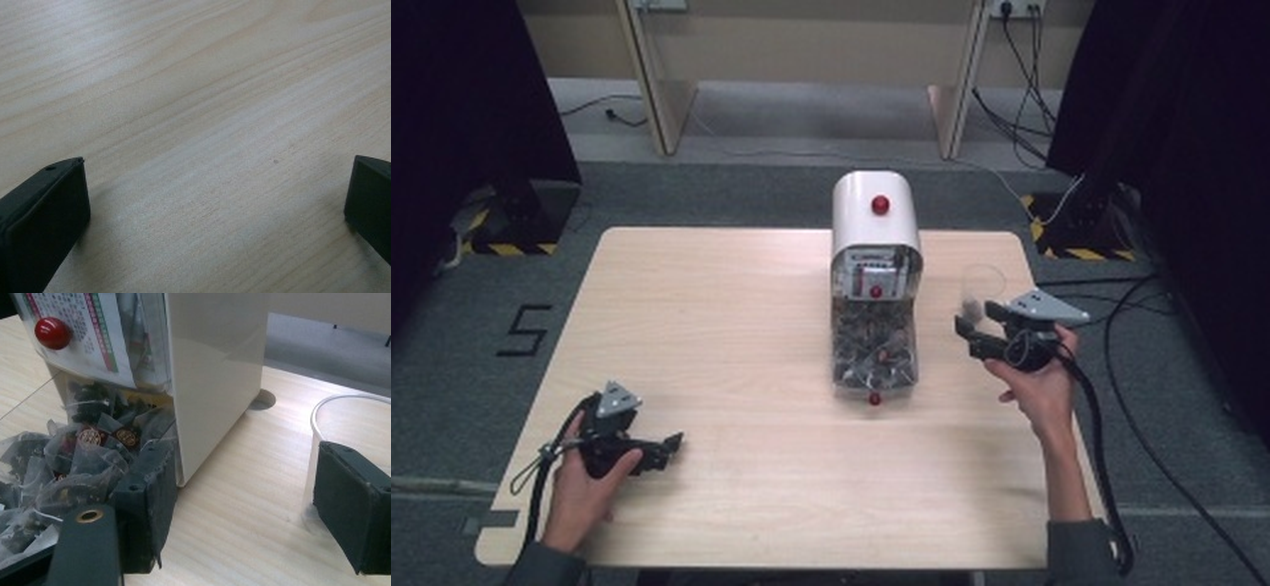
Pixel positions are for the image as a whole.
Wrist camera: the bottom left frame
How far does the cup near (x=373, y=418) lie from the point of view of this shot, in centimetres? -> approx. 18.9 cm
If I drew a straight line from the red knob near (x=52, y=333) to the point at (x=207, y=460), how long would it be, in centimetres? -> approx. 16.4 cm
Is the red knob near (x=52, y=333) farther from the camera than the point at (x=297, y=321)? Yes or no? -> no
